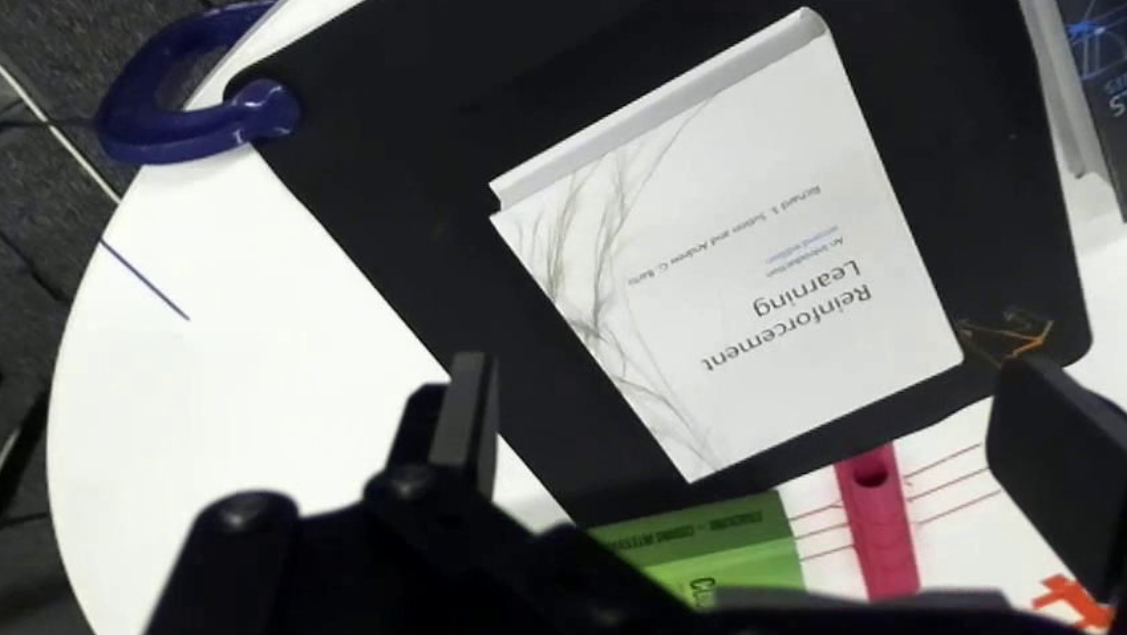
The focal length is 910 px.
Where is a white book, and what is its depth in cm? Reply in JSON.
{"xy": [702, 226], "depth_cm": 47.4}
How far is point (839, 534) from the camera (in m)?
0.70
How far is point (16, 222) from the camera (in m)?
1.36
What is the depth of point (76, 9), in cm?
117.8
